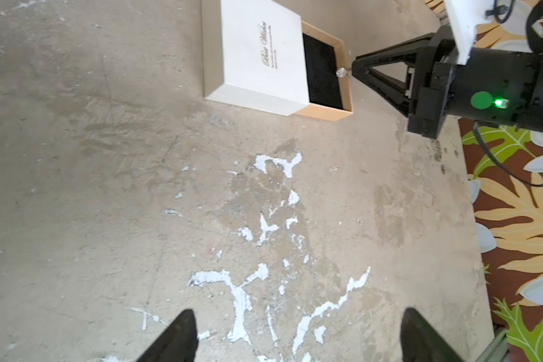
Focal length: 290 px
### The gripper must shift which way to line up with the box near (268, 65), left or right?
For the box near (268, 65), it's left.

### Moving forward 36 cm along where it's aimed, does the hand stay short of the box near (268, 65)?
No

